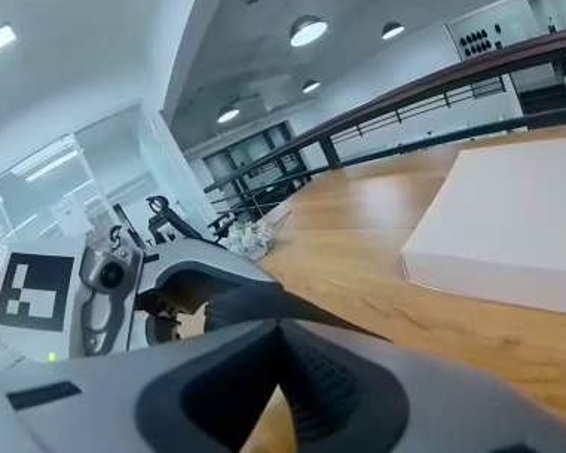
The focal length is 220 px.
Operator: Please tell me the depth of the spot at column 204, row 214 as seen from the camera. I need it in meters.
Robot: 2.713 m
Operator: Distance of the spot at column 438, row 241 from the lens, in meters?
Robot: 0.227 m
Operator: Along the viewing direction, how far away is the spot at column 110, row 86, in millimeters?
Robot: 1949 mm
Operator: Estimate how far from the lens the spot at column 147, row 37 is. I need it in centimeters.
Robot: 165.2 cm
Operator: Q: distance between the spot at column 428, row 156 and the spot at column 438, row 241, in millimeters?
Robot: 515 mm
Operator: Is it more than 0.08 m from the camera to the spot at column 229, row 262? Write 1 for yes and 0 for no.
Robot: 1
